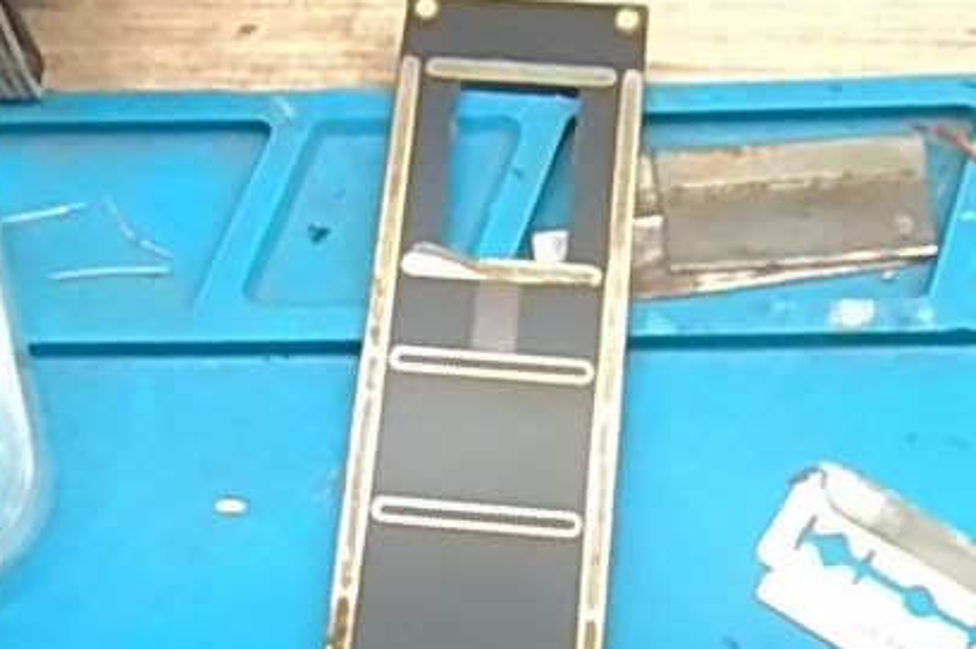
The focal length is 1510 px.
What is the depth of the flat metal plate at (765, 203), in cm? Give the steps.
Edges: (633, 224), (934, 201)
Real size ~ 4.3 cm
Apparent size = sqrt((934 - 633)**2 + (224 - 201)**2) = 302 px
Depth = focal length * real size / apparent size = 1510 * 4.3 / 302 = 21.5 cm
